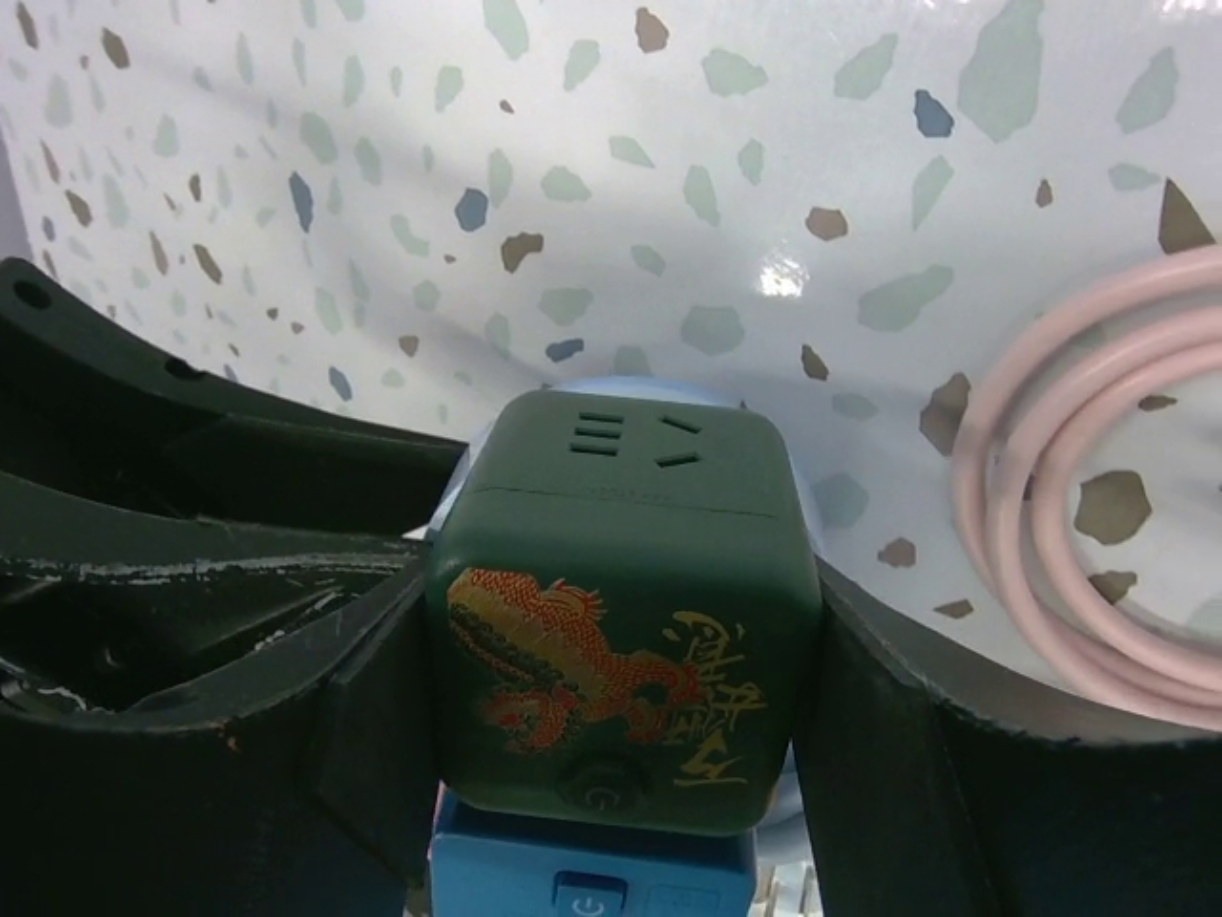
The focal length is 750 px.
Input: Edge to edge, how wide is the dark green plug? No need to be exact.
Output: Approximately 5 cm
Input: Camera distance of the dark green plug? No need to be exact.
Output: Approximately 10 cm
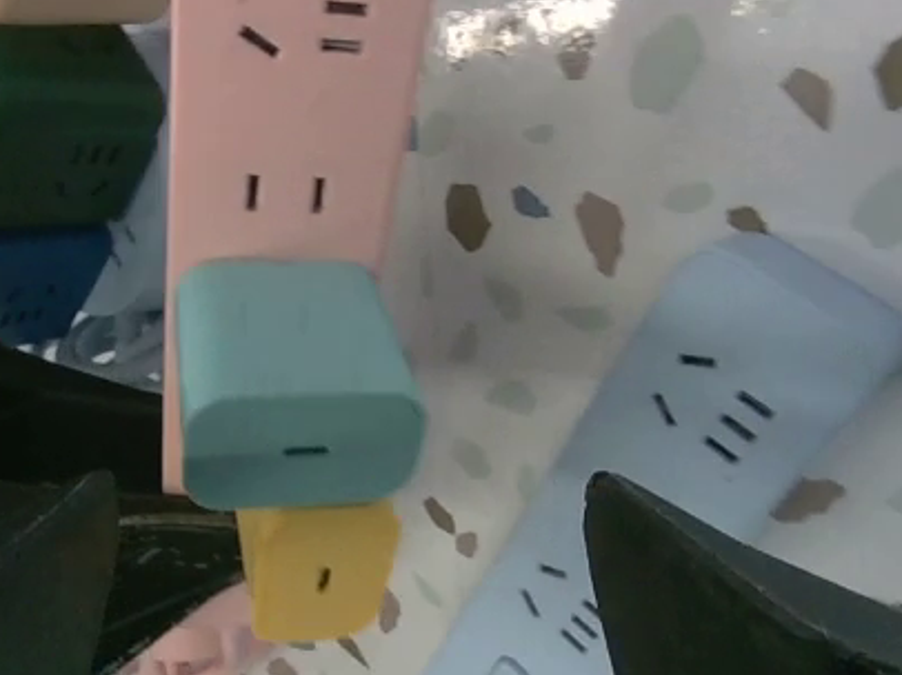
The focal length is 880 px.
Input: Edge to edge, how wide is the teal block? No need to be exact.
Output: Approximately 4 cm
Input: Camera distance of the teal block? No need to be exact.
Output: Approximately 14 cm
